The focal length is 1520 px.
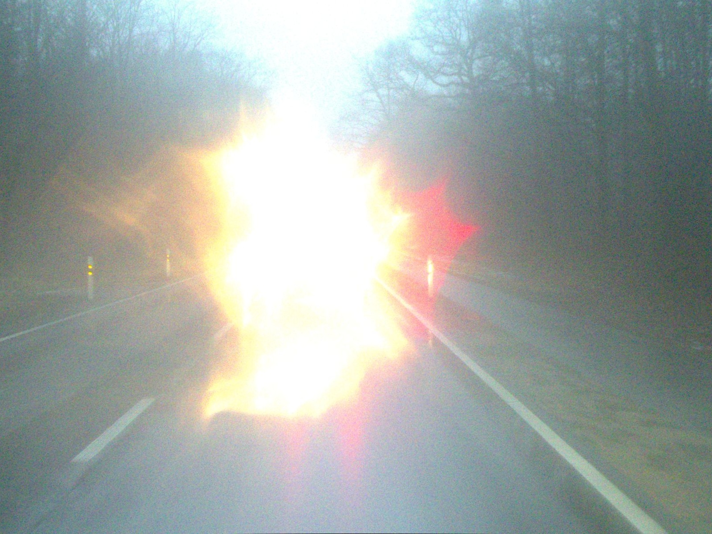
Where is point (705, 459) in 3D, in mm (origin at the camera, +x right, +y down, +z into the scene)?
(2559, 1399, 11186)

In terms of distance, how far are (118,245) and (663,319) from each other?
14560 millimetres

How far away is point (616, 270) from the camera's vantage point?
44.0m

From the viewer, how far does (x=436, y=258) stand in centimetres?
3768

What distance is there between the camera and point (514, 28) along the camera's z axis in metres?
42.5

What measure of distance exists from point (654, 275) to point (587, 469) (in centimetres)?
3165

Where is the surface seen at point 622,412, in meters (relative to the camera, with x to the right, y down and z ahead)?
(2.47, 1.34, 14.13)

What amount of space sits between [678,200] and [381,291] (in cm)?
905

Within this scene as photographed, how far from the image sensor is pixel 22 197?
201ft

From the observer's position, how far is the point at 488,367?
1787cm

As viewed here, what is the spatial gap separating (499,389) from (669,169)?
20806mm

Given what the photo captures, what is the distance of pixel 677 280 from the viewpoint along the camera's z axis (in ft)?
117

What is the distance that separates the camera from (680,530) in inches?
324

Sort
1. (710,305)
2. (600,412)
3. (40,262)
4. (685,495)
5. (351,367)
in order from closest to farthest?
(685,495)
(600,412)
(351,367)
(710,305)
(40,262)

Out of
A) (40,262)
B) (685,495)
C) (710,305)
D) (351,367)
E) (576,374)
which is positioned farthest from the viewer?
(40,262)

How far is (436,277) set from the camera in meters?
37.7

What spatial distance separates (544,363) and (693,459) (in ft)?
26.3

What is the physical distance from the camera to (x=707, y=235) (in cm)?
3517

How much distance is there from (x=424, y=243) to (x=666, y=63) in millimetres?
7283

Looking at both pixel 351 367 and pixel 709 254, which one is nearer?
pixel 351 367

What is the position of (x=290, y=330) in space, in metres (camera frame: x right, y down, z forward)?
(-1.27, 1.24, 29.87)

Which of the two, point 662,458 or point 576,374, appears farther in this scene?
point 576,374

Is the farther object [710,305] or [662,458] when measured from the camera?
[710,305]
